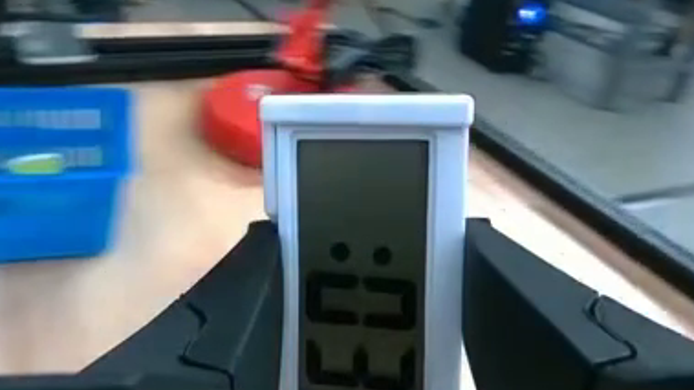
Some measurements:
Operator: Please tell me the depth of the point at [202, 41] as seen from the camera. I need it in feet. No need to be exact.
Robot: around 2 feet
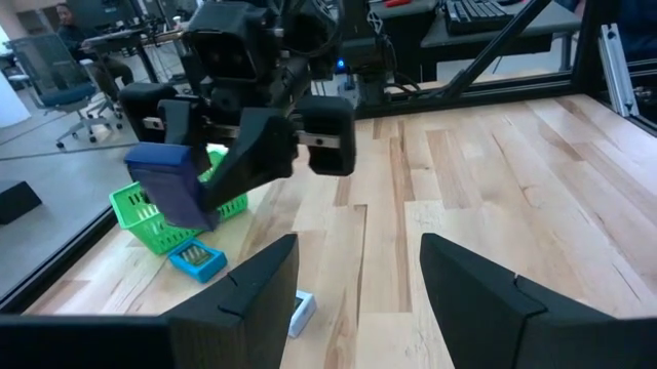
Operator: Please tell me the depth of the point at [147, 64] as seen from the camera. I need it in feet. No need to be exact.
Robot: around 13 feet
